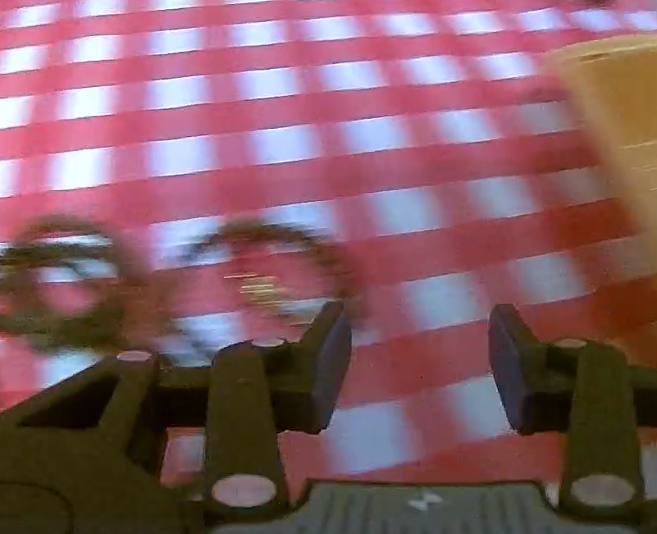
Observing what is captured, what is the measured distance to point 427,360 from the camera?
25.0cm

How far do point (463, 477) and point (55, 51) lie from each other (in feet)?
1.128

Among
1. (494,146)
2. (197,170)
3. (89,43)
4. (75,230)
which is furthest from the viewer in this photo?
(89,43)

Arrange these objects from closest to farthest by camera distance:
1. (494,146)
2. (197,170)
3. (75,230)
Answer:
(75,230)
(197,170)
(494,146)

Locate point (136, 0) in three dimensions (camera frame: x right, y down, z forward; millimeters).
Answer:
(-145, -185, 396)

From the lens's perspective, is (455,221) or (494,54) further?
(494,54)

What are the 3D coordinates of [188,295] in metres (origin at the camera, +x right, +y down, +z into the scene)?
(-0.061, 0.014, 0.262)

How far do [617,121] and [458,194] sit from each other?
4.48 inches

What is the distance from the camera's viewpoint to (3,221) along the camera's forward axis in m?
0.274

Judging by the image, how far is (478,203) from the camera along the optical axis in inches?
12.01

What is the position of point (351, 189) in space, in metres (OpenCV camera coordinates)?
(0.011, -0.039, 0.305)

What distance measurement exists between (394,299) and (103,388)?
188 millimetres

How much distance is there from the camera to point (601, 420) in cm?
7.4

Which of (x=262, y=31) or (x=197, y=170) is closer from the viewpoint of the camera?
(x=197, y=170)

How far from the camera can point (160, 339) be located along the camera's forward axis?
24.8 cm

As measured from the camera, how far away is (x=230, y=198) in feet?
0.969

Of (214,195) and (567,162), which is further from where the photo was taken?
(567,162)

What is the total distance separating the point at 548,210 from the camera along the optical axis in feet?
1.000

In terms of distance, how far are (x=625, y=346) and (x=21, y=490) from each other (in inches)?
10.13

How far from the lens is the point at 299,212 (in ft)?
0.964

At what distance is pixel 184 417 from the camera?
0.317 ft

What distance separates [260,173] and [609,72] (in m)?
0.201

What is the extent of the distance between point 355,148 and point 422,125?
0.144 ft
